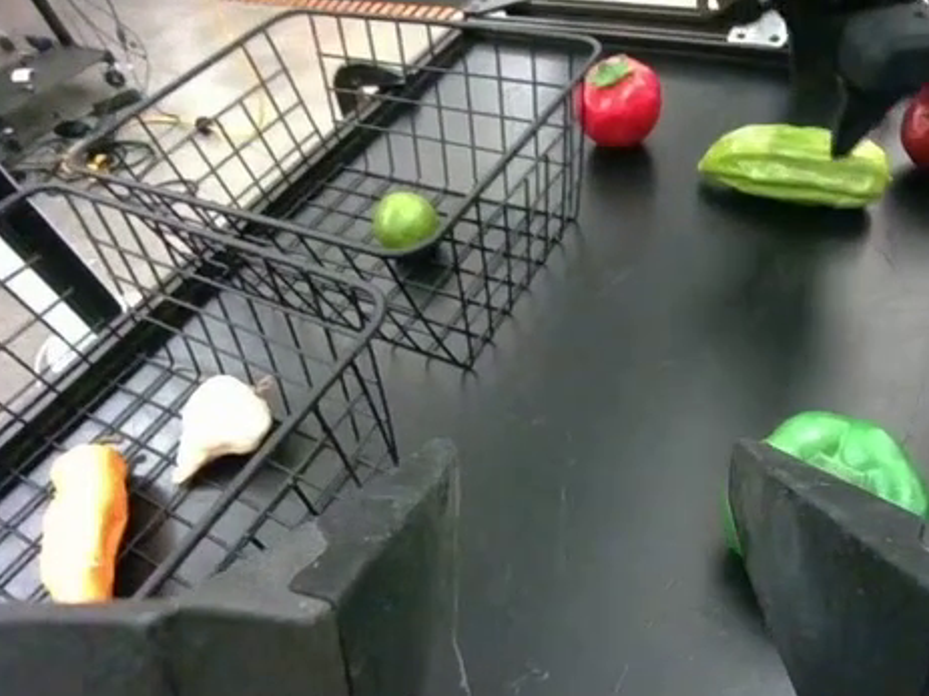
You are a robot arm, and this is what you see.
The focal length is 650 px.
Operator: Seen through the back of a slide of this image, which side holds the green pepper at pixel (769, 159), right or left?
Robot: left
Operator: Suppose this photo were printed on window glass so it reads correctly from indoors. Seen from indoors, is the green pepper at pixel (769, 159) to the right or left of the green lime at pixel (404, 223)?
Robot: right
